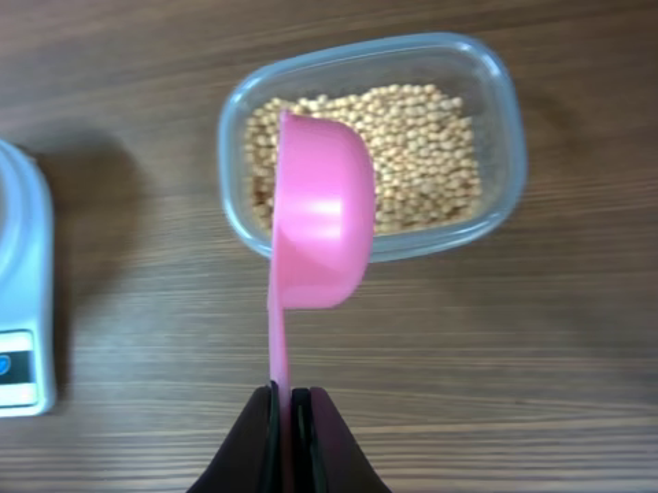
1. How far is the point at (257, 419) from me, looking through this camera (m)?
0.08 m
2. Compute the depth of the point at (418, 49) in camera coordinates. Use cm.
25 cm
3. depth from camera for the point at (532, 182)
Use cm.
30 cm
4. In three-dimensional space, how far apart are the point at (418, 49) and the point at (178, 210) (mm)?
195 mm
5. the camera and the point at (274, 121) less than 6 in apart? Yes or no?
no
